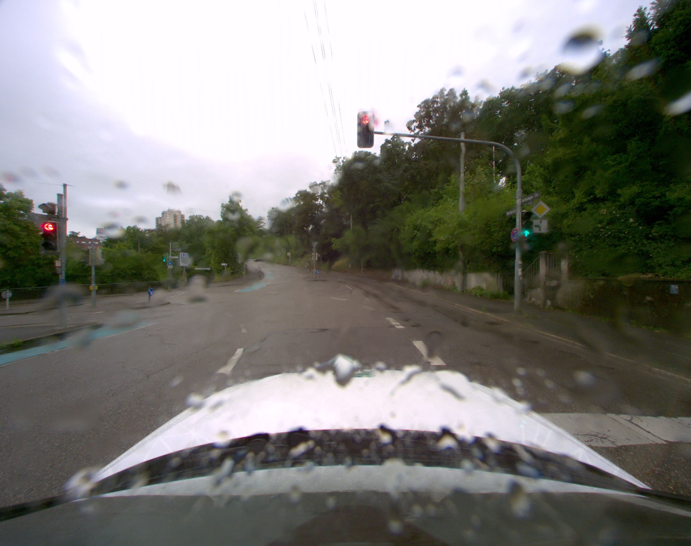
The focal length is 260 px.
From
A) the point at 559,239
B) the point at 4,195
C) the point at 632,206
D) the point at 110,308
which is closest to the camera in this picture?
the point at 632,206

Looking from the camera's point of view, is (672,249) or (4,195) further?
(4,195)

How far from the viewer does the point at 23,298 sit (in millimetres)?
20310

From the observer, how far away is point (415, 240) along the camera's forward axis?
20.0 metres

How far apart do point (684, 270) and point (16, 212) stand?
123 ft

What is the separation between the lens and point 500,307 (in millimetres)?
9606

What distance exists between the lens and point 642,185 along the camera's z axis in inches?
271

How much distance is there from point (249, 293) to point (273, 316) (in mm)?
9392

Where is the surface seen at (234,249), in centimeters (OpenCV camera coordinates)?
(-1521, -292, 3406)

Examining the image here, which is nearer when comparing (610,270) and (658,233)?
(658,233)

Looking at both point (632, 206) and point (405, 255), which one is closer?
point (632, 206)

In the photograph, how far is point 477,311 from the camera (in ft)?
30.3

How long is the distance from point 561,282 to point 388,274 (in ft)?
71.9

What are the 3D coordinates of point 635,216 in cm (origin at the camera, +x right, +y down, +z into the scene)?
(765, -146, 694)

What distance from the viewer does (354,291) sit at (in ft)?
56.9

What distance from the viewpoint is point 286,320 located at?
8.19 metres

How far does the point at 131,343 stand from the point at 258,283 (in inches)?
820

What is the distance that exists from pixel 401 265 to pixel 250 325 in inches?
860

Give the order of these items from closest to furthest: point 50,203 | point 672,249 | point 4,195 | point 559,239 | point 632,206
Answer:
point 672,249 → point 632,206 → point 50,203 → point 559,239 → point 4,195

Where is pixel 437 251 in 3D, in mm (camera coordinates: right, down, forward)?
(6200, -1394, 18389)

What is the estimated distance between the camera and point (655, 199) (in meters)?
6.53

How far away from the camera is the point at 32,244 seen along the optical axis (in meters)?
21.3

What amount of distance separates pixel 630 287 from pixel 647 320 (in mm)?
838
